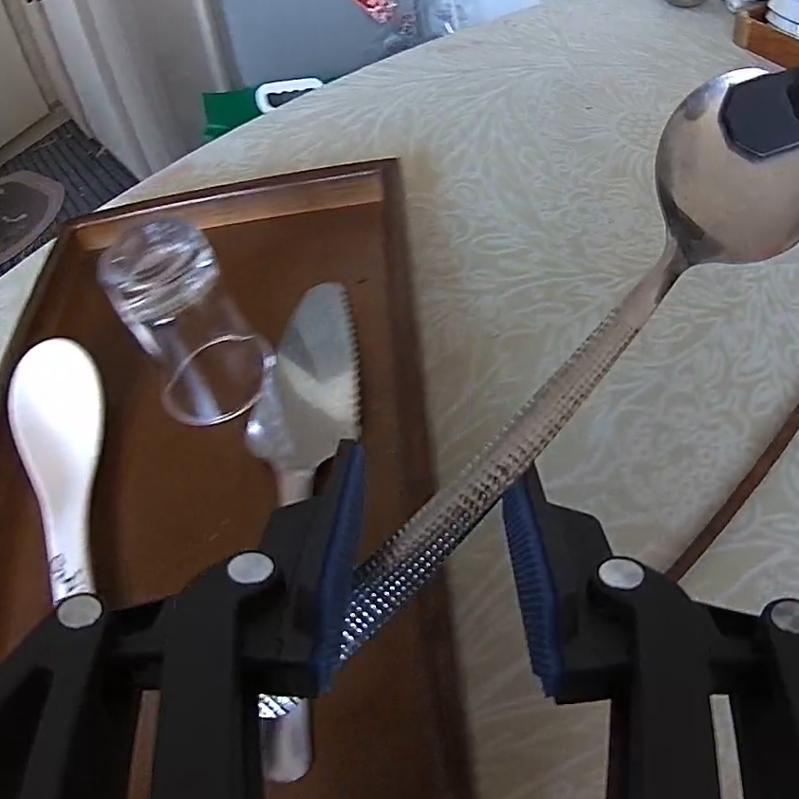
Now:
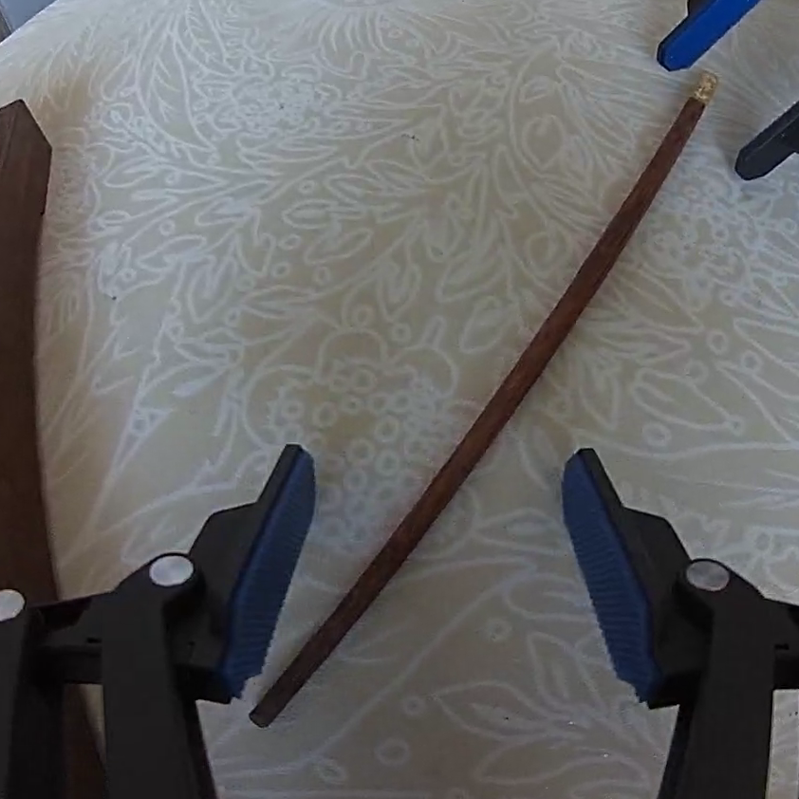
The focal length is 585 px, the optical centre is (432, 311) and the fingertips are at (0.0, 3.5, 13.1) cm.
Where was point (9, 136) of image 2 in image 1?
[391, 184]
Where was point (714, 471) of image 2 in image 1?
out of view
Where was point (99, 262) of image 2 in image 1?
[478, 306]
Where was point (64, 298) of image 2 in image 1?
[447, 327]
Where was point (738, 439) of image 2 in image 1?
out of view
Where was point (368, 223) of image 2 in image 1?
[687, 320]
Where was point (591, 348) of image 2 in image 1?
out of view
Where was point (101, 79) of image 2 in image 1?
[440, 157]
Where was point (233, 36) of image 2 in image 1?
[556, 152]
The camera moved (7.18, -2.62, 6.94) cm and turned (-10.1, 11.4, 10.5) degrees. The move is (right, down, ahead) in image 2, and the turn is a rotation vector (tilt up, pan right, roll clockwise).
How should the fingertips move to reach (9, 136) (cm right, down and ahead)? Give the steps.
In image 1: (391, 184)
Lens distortion: too large to triangulate
Depth ≈ 15.8 cm
Right of the camera ≈ -14.8 cm
Down from the camera ≈ -6.1 cm
Offset = (right, down, depth) - fingertips = (-14.8, -6.1, 15.8) - (0.0, 3.5, 13.1) = (-14.8, -9.6, 2.7) cm
Between the fingers? no
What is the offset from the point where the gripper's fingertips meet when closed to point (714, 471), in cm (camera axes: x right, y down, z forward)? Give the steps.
In image 1: out of view, so can't triangulate
Depth ≈ 12.6 cm
Right of the camera ≈ 6.8 cm
Down from the camera ≈ 3.9 cm
Offset = (right, down, depth) - fingertips = (6.8, 3.9, 12.6) - (0.0, 3.5, 13.1) = (6.8, 0.4, -0.5) cm
Between the fingers? no
